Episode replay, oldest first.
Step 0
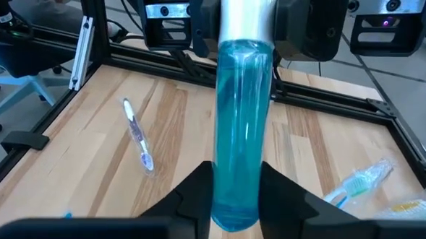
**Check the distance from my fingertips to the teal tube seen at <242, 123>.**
3.0 cm

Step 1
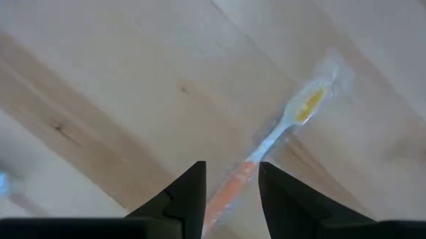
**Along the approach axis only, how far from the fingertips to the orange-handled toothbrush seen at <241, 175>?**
4.0 cm

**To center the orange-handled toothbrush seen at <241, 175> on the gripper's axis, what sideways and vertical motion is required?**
right 1.0 cm / down 2.7 cm

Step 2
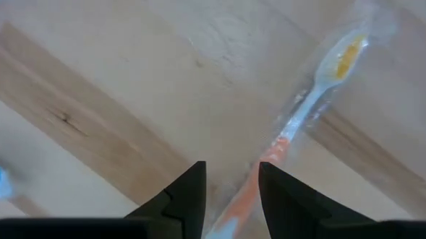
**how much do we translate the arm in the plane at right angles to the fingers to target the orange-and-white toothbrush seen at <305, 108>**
right 4.2 cm / up 2.1 cm

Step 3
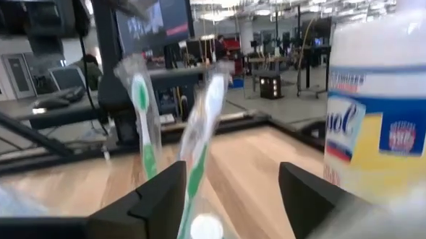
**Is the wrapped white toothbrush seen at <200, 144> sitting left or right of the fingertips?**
left

